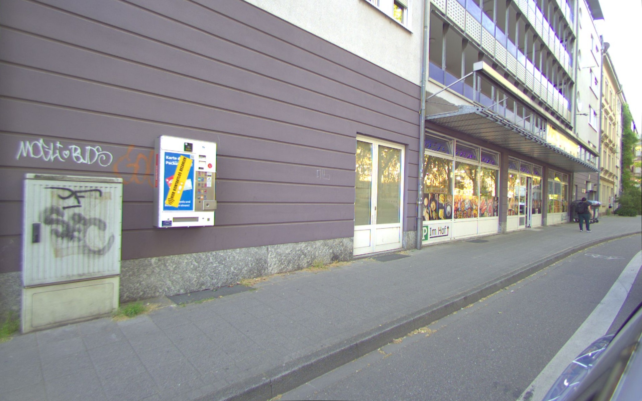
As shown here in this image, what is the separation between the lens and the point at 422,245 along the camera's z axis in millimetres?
8220

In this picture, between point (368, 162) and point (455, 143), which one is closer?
point (368, 162)

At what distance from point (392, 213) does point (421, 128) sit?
2.20 m

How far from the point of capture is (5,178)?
10.2 ft

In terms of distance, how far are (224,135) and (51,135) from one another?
190cm

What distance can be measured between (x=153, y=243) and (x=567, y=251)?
33.7 ft

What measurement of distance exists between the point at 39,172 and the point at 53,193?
238 mm

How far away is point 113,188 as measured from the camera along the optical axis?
11.2 feet

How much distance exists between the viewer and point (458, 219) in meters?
10.0

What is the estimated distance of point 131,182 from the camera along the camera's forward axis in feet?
12.5

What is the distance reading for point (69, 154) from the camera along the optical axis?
3.42 meters

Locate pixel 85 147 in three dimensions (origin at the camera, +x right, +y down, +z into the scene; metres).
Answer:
(-2.44, -0.49, 3.50)

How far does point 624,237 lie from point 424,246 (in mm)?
11430

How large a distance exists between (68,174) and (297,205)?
3.17m

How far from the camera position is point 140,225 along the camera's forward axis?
12.8ft

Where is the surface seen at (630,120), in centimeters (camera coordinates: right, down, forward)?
(4197, -978, 4445)

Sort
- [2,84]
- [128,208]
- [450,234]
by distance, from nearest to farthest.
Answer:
[2,84], [128,208], [450,234]

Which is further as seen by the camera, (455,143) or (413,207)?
(455,143)

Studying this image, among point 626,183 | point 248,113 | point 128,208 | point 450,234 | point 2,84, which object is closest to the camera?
point 2,84

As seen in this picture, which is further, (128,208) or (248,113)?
(248,113)

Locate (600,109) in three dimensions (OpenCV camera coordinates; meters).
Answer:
(24.12, -7.13, 28.23)

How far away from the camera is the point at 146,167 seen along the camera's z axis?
393cm

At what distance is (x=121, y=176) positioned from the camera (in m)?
3.47
